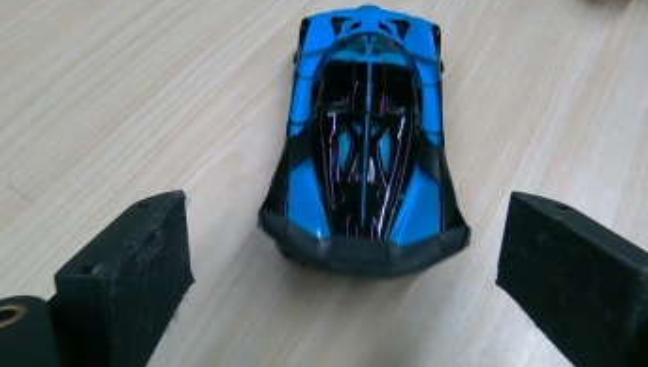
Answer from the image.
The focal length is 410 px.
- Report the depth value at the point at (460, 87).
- 20.4 cm.
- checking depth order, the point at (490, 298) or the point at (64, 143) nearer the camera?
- It looks like the point at (490, 298) is nearer.
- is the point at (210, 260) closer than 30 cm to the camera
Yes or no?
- yes
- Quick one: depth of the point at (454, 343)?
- The point at (454, 343) sits about 14.3 cm away.
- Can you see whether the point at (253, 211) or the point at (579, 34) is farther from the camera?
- Farther: the point at (579, 34)
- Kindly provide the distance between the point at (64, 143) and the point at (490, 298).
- Straight line: 19.9 cm.
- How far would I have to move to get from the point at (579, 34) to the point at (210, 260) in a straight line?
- Approximately 22.0 cm.
